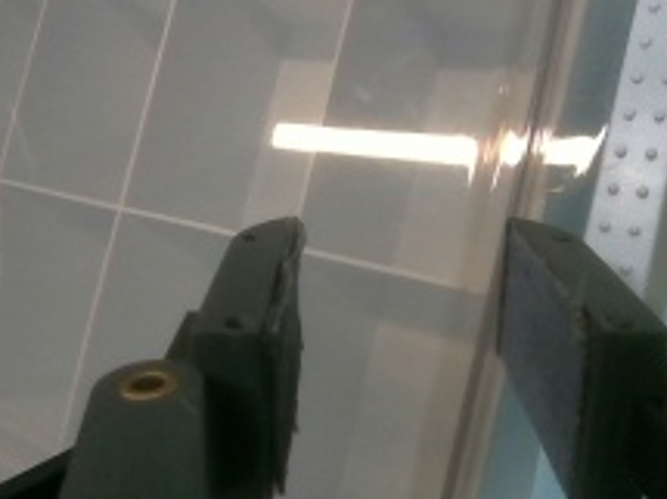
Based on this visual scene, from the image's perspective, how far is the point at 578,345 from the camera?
0.073 metres

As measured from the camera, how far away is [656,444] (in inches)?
2.75

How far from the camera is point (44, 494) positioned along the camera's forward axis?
0.067 m

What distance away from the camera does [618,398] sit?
0.235 feet

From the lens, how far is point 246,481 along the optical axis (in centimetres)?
7.6

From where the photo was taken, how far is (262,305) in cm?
7.7

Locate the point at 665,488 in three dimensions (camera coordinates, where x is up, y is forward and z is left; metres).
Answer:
(-0.024, 0.068, -0.033)

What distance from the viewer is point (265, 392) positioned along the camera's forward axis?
73mm

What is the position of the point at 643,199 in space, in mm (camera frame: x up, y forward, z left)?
(8, 102, -47)

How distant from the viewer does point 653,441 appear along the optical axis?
70 mm

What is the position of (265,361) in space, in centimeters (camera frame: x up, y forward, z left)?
(-1.2, 7.2, 0.7)

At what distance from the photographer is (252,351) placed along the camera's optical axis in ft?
0.236
